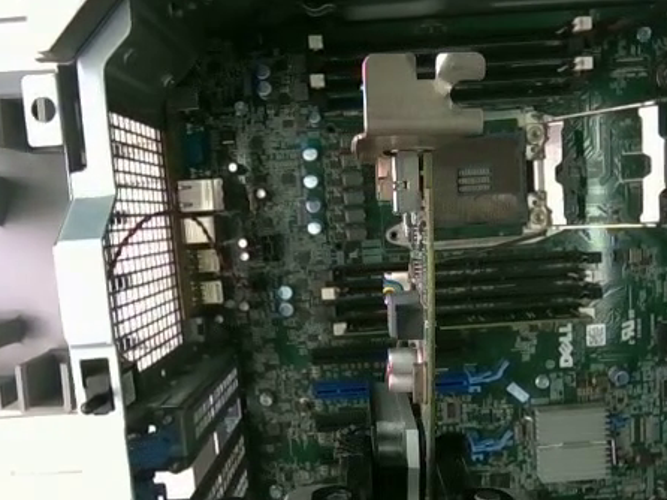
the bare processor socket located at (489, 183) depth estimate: 332mm
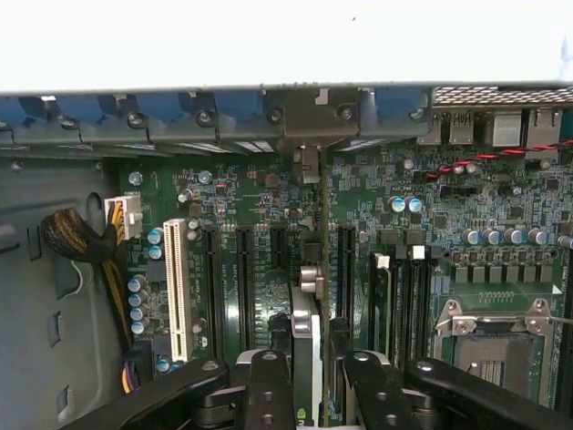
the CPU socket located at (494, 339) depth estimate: 224mm
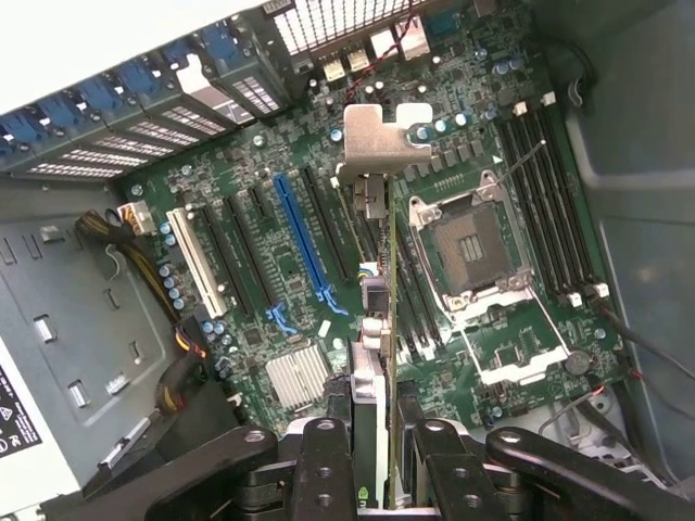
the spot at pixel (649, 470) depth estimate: 329mm
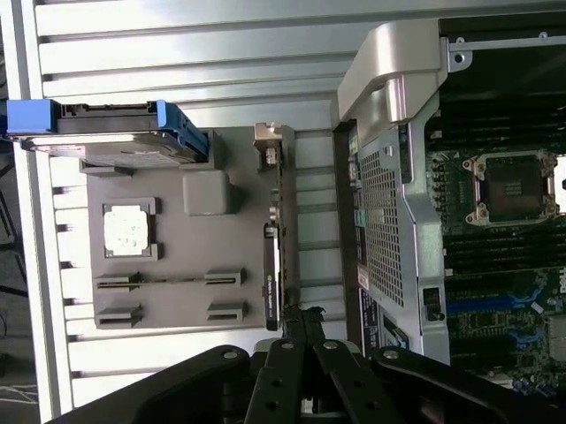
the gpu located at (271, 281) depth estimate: 292mm
